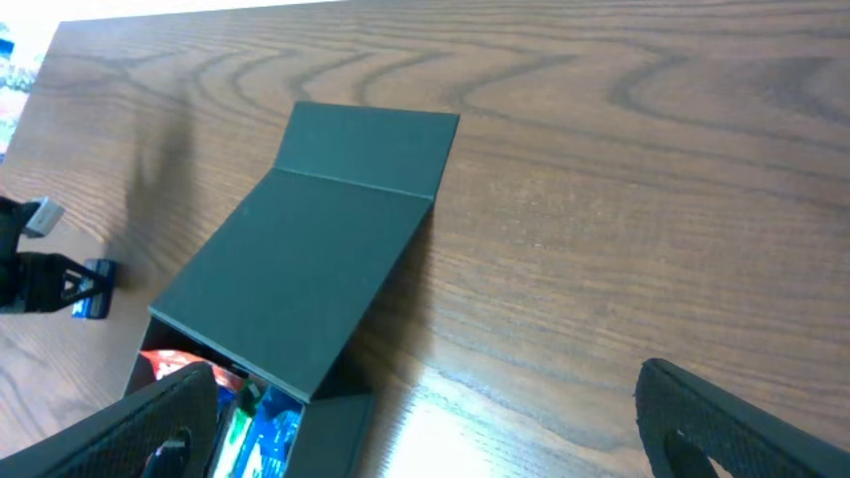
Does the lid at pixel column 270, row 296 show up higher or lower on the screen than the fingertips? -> Higher
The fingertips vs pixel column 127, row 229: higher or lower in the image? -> Lower
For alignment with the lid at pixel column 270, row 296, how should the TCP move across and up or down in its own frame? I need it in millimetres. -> 123 millimetres to the left / 117 millimetres down
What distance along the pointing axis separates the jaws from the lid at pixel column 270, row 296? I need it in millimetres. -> 223 millimetres
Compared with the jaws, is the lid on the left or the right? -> Left
